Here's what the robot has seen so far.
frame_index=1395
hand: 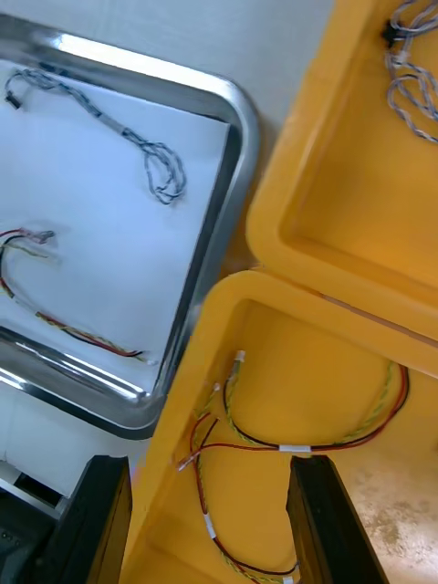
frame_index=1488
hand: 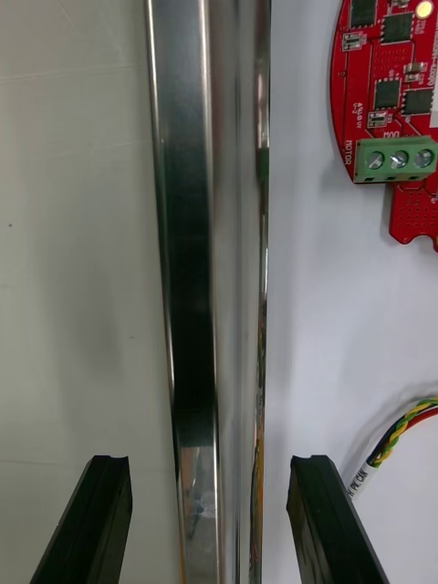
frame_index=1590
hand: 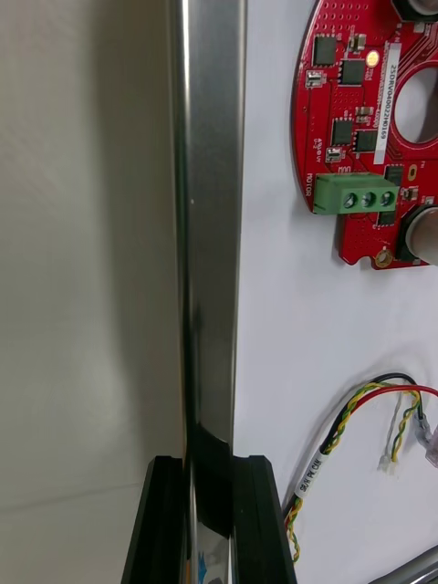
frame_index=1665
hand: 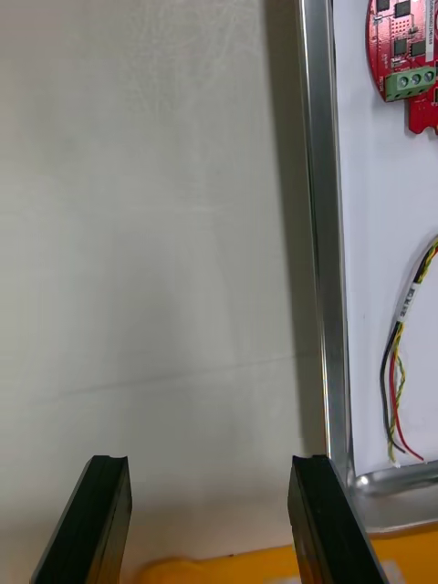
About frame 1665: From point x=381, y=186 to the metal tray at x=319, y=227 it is 0.042 m.
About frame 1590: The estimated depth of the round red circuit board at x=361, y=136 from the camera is 0.112 m.
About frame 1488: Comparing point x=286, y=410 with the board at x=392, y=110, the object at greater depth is point x=286, y=410.
